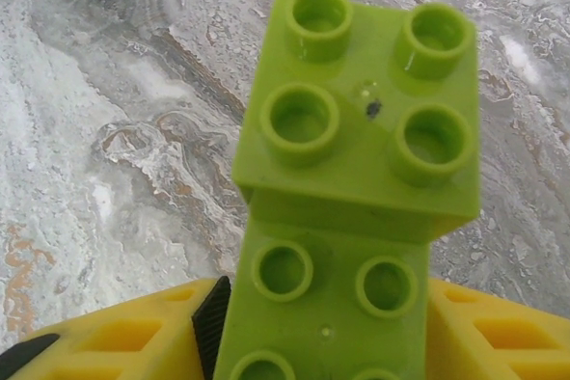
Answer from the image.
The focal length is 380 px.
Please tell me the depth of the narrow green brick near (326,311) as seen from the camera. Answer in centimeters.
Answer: around 6.6 cm
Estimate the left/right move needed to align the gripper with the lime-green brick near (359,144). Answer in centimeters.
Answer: 0.6 cm to the right
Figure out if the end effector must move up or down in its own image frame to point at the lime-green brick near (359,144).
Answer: up
